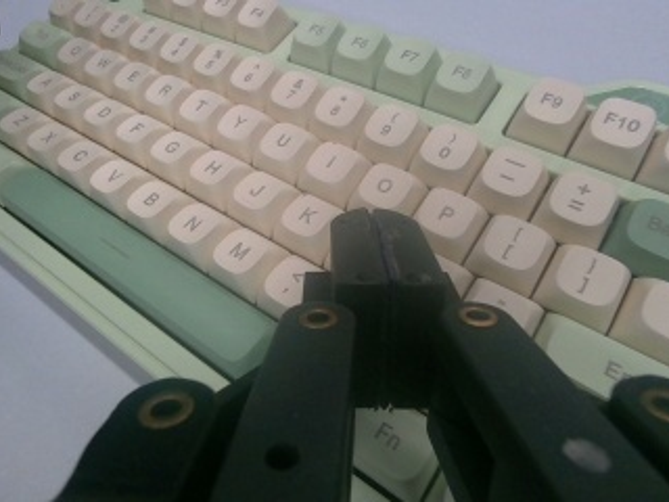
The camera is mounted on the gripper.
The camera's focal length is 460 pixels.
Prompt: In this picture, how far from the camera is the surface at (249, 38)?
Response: 6.9in

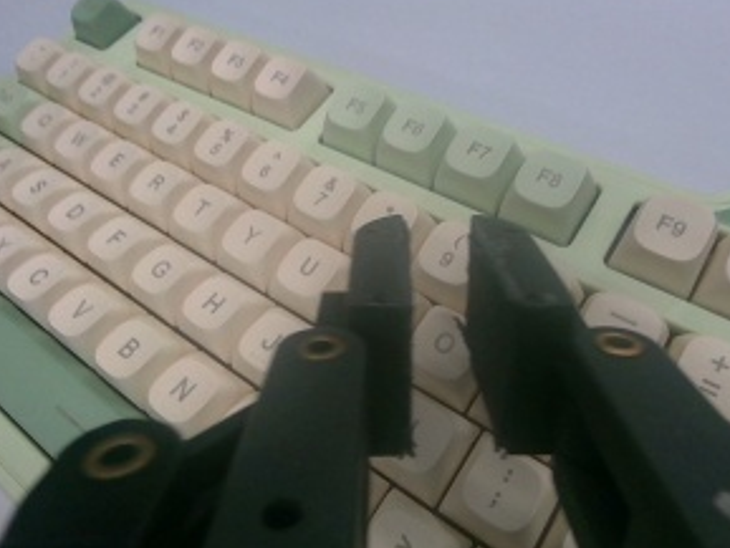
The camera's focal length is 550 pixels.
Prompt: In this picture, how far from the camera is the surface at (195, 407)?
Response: 4.6in

